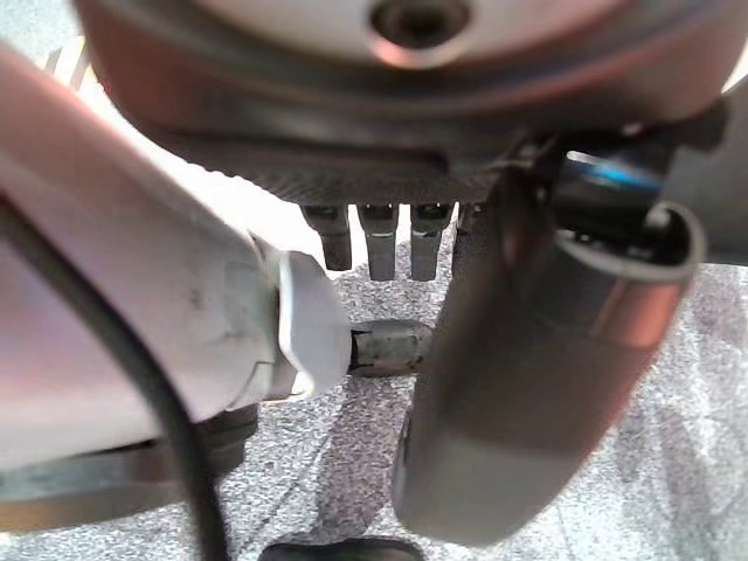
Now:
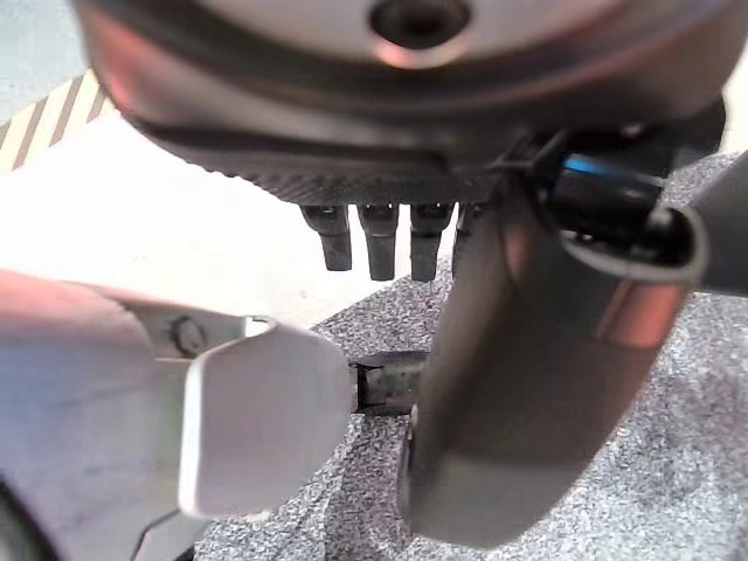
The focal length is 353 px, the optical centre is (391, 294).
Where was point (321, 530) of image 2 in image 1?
[314, 481]
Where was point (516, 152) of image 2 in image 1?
on the gripper
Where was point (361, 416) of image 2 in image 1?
[349, 377]
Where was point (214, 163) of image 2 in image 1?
on the gripper
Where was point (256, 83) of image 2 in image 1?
on the gripper
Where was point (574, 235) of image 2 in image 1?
on the gripper
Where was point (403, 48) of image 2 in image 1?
on the gripper
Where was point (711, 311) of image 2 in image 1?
hidden
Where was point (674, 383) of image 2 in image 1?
hidden
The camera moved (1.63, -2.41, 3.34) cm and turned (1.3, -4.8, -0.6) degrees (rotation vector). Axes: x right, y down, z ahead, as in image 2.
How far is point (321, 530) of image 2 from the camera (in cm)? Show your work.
In image 1: (314, 481)
Lens distortion: small
With the camera's turn undone = (314, 481) rotated by (-1.3, 4.8, 0.6) degrees = (342, 488)
Shift in y = 488 - 530 = -42 px
Pixels from centre = 488 - 294 = 194 px
Depth = (focal length * move down - pixels from centre * move ahead) / shift = (353 * (-2.41) - 194 * 3.34) / (-42) = (-850.73 - 647.96) / (-42) = -1498.69 / (-42) = 35.7 cm
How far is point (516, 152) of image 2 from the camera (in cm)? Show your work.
In image 1: it moves with the camera, so can't triangulate
Depth: about 5.5 cm
